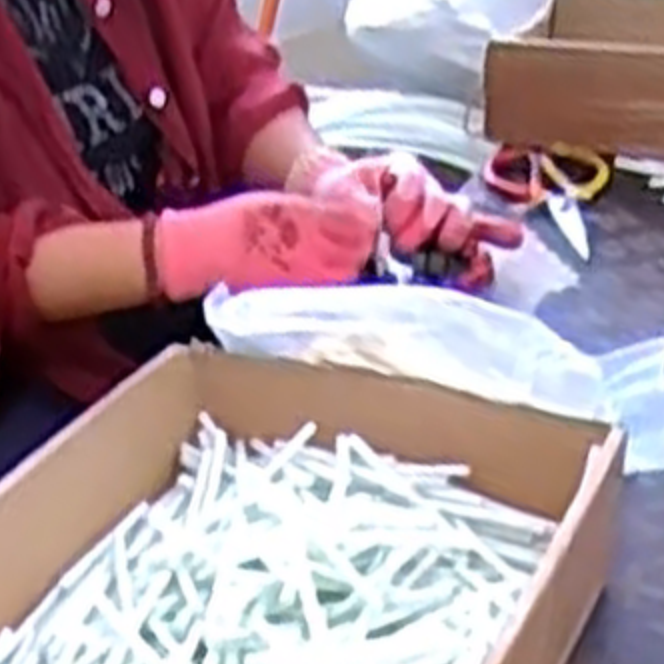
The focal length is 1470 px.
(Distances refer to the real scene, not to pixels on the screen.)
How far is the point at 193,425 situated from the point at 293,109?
503 mm

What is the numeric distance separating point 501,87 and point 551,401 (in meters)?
0.606

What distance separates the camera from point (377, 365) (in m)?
0.772

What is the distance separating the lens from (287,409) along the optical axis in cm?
76.8

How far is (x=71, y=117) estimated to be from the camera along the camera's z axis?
43.38 inches

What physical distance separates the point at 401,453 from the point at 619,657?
0.149 metres

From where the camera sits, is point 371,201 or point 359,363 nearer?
point 359,363

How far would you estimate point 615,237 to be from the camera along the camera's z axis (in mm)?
1121

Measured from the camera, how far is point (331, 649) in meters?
0.613

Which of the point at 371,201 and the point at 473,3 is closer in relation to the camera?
the point at 371,201

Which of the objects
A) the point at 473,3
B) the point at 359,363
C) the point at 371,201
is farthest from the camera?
the point at 473,3

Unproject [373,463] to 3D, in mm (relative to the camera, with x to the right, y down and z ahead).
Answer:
(21, 66, 738)

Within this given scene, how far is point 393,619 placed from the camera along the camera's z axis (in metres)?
0.653

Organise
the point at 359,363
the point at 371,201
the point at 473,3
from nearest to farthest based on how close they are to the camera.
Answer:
the point at 359,363, the point at 371,201, the point at 473,3

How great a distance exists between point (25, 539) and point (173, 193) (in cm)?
60.0

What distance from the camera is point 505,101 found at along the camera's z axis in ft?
4.140

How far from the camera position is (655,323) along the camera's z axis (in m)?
0.981

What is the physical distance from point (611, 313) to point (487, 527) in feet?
1.021

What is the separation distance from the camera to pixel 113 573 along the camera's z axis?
2.239ft

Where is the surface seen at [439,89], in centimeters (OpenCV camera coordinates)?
(10.9, -24.8, 156.7)

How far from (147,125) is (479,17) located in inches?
18.51

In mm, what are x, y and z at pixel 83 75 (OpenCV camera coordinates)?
(-188, -193, 1123)

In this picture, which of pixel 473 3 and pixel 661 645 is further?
pixel 473 3
